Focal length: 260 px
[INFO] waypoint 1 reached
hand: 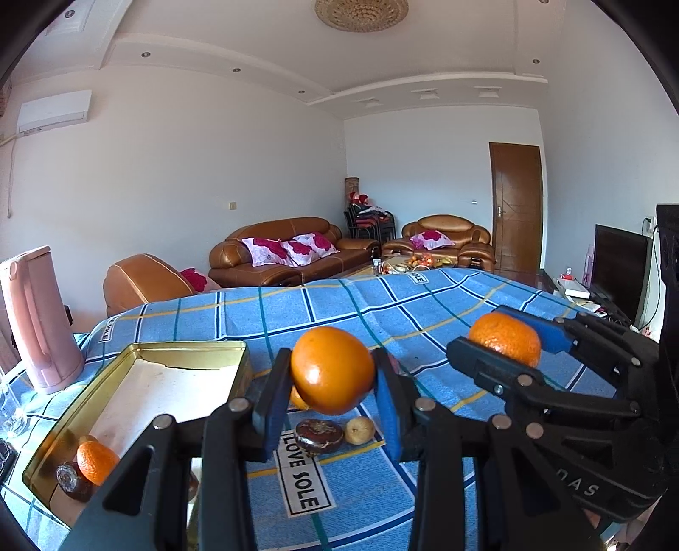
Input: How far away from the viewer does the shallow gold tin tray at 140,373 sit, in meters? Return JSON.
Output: {"answer_m": 0.3}
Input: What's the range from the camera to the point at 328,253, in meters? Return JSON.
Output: {"answer_m": 3.0}
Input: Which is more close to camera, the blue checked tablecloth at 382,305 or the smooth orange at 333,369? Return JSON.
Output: {"answer": "smooth orange"}
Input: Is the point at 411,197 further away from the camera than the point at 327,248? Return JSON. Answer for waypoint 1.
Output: {"answer": true}
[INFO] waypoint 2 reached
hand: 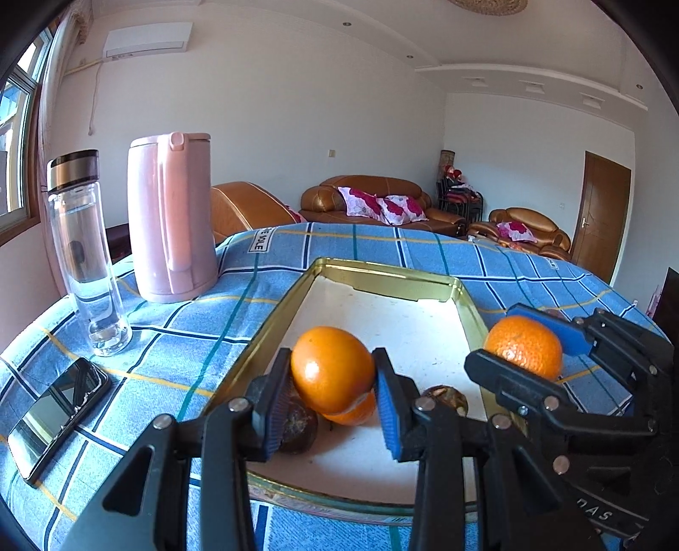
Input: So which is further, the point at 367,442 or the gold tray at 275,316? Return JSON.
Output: {"answer": "gold tray at 275,316"}
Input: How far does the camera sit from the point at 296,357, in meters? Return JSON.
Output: {"answer_m": 0.1}
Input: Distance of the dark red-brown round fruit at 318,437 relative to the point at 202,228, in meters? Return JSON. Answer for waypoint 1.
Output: {"answer_m": 2.7}
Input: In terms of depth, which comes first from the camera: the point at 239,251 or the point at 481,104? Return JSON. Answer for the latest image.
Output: {"answer": "point at 239,251"}
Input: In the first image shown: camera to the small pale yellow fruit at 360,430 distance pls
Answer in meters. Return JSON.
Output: {"answer_m": 0.2}
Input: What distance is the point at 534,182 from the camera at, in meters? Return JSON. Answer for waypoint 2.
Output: {"answer_m": 2.8}
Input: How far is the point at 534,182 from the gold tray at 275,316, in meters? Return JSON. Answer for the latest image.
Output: {"answer_m": 4.4}
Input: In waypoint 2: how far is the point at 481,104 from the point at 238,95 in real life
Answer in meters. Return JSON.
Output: {"answer_m": 3.8}
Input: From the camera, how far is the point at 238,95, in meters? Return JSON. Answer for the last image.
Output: {"answer_m": 1.8}
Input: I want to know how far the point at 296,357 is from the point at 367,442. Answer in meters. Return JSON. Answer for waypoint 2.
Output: {"answer_m": 0.1}
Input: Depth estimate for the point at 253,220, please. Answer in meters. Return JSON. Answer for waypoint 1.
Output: {"answer_m": 3.0}
